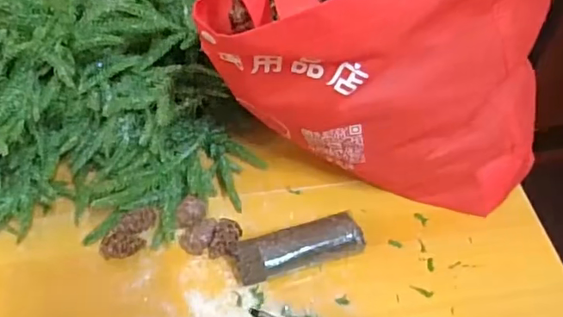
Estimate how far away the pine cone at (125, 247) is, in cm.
44.8
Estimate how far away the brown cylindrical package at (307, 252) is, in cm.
44.6
